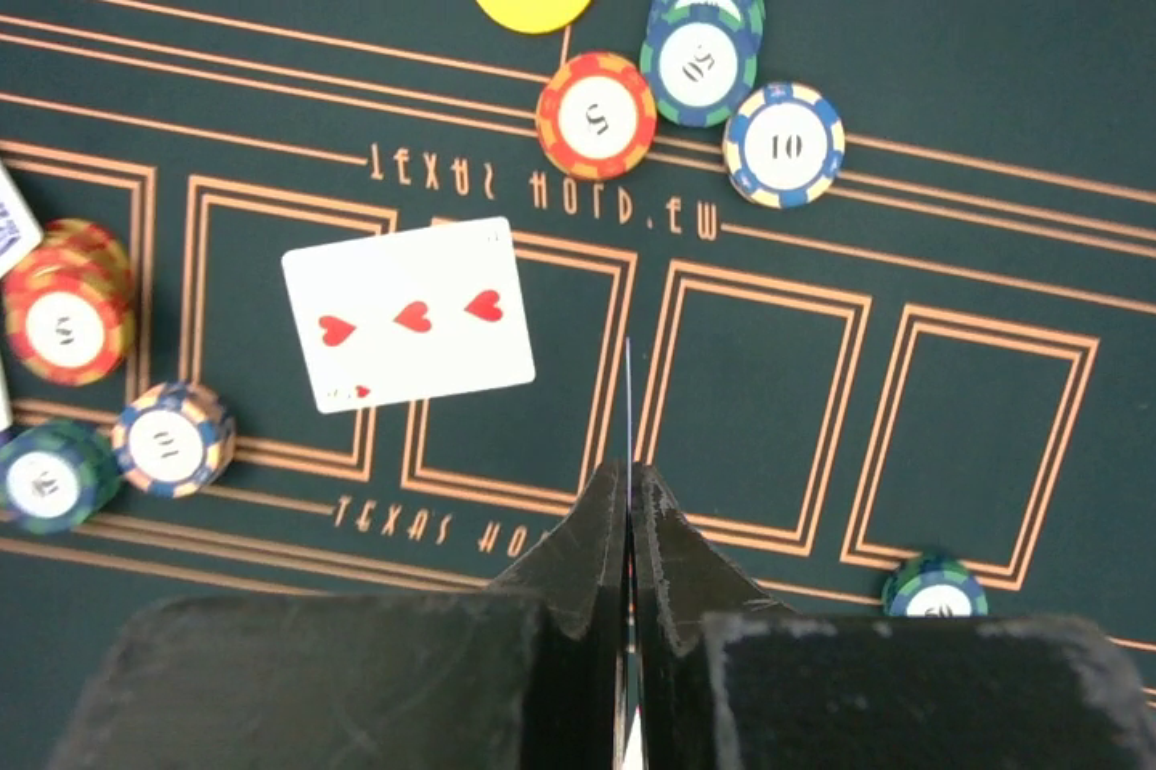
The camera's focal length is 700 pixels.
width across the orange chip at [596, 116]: 42mm
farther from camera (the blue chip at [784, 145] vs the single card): the single card
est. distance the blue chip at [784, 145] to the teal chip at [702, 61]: 40mm
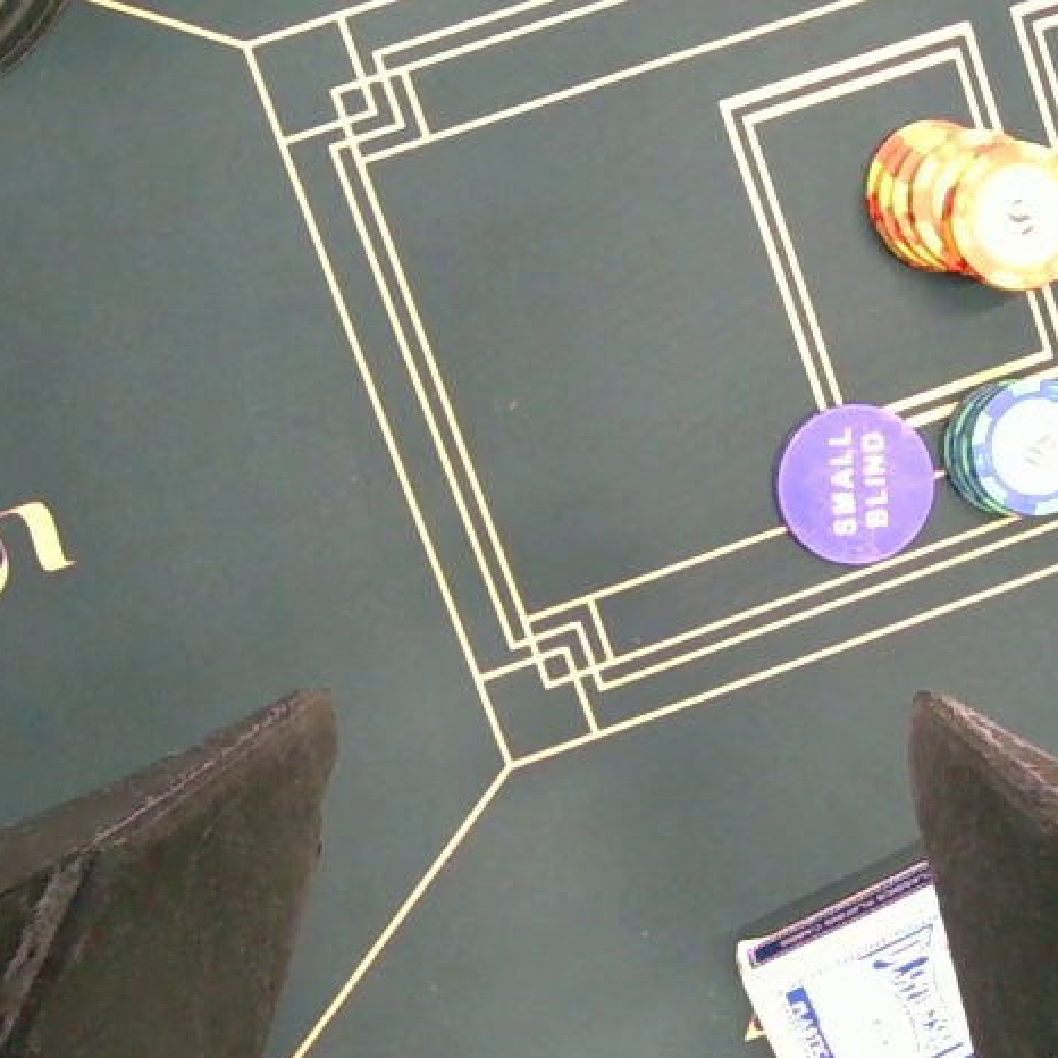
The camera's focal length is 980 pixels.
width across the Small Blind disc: 47mm
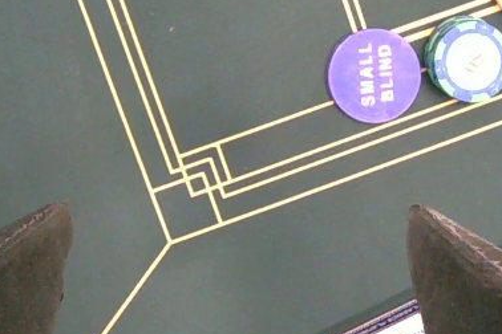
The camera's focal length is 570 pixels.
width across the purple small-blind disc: 48mm
